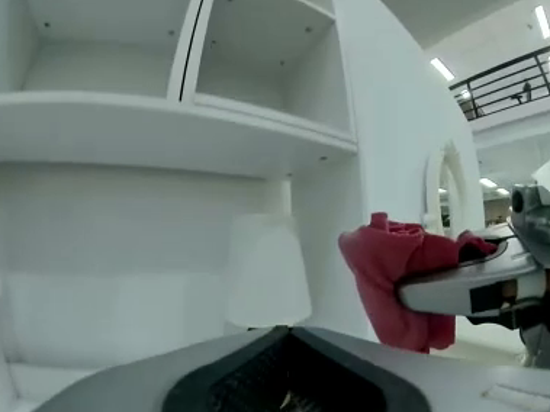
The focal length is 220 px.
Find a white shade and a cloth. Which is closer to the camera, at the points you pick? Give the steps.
White shade: at (267, 279), depth ≈ 32.3 cm
Cloth: at (383, 253), depth ≈ 15.2 cm
Comparison: 15.2 < 32.3
Closer to the camera: cloth
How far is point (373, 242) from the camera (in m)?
0.155
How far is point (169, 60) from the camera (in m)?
0.421
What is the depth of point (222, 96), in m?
0.489
